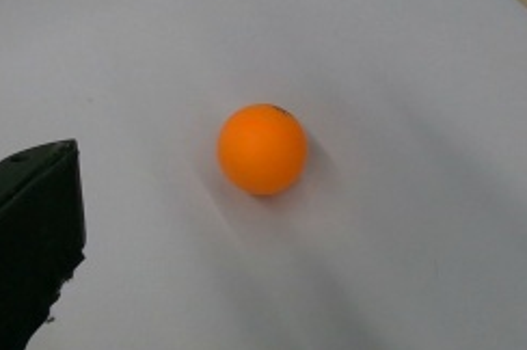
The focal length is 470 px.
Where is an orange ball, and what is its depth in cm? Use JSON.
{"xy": [262, 137], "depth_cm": 19.2}
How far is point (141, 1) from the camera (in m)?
0.275
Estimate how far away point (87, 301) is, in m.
0.194
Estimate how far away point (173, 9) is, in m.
0.273
